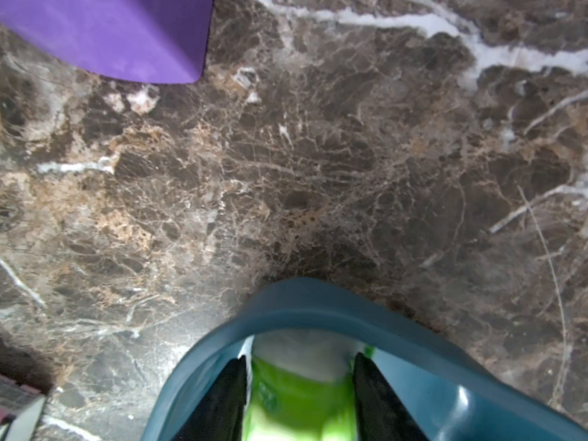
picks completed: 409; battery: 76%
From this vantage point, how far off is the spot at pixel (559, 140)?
~124 mm
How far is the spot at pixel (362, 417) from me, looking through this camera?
~79 mm
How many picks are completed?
409 picks have been completed.
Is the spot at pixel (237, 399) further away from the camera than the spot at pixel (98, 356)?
No
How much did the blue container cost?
I can't tell the blue container's price from a photo.
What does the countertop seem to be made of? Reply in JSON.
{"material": "marble or similar stone"}
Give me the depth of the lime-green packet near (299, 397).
~77 mm
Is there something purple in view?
Yes, a purple object is partly visible at the top left.
